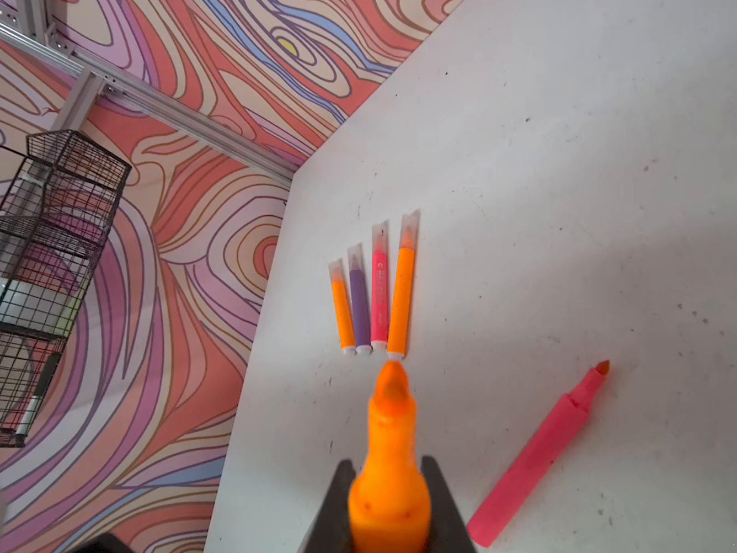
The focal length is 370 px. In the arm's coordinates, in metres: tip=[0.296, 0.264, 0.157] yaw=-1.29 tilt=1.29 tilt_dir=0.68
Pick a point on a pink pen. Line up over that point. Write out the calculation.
Pink pen: pixel (539, 454)
Going straight down, the gripper lands at: (377, 478)
Error right in the picture ≈ -0.033 m, after correcting for the viewing angle (in raw pixels, the point is right of the landing spot)
Error up in the picture ≈ 0.024 m
Picture right, in the arm's axes = (cos(yaw), sin(yaw)) = (cos(-1.29), sin(-1.29)) = (0.277, -0.961)
Picture up, in the arm's axes = (-sin(yaw), cos(yaw)) = (0.961, 0.277)
Move = error right × picture right + error up × picture up = -0.033 × (0.277, -0.961) + 0.024 × (0.961, 0.277) = (0.014, 0.038) m
Target = tip + move = (0.296, 0.264) + (0.014, 0.038) = (0.310, 0.302) m
Distance to move = √(0.014² + 0.038²) = 0.040 m
Lined up to begin with (within 0.02 m)? 0.040 ≥ 0.02, so no
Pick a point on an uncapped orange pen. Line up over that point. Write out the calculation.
Uncapped orange pen: pixel (390, 487)
Going straight down, the gripper lands at: (377, 478)
Error right in the picture ≈ 0.026 m
Error up in the picture ≈ -0.005 m
Picture right, in the arm's axes = (cos(yaw), sin(yaw)) = (cos(-1.29), sin(-1.29)) = (0.277, -0.961)
Picture up, in the arm's axes = (-sin(yaw), cos(yaw)) = (0.961, 0.277)
Move = error right × picture right + error up × picture up = 0.026 × (0.277, -0.961) + (-0.005) × (0.961, 0.277) = (0.002, -0.026) m
Target = tip + move = (0.296, 0.264) + (0.002, -0.026) = (0.298, 0.238) m
Distance to move = √(0.002² + (-0.026)²) = 0.026 m
Lined up to begin with (within 0.02 m)? 0.026 ≥ 0.02, so no
